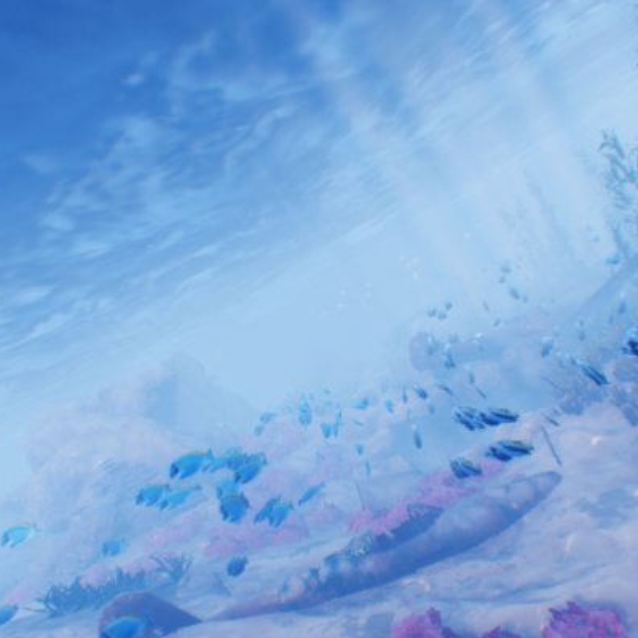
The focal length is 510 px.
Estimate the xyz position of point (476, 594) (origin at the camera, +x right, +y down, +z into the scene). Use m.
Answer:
(2.85, 5.02, 8.86)

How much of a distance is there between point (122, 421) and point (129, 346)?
17501 mm

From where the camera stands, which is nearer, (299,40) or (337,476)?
(299,40)

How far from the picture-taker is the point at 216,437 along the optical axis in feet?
93.4

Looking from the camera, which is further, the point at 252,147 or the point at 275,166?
the point at 275,166

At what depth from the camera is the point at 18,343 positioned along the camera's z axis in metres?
26.1

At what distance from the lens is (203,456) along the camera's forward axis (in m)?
7.24

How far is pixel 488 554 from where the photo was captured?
1010 cm

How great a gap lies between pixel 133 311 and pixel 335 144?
1708 centimetres

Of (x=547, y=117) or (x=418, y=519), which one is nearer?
(x=418, y=519)

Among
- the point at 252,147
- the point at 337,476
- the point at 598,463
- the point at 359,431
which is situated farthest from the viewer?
the point at 359,431

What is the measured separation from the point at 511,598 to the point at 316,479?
13072mm

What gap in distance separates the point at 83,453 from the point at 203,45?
21.2 m

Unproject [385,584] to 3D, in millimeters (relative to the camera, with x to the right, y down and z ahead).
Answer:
(1368, 5535, 10101)

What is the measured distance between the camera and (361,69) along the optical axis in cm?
1792

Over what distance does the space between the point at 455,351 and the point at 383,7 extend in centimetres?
1500

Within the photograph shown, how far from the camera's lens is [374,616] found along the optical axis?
9.01 meters

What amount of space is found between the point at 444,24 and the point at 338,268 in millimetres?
49974

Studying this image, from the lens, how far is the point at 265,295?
56.5m

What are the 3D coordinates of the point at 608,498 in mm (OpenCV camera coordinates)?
(5778, 3623, 9996)

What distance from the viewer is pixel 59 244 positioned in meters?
18.1

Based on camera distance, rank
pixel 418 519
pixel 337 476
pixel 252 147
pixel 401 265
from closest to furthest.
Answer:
1. pixel 418 519
2. pixel 252 147
3. pixel 337 476
4. pixel 401 265

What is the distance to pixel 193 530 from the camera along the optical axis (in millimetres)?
18111
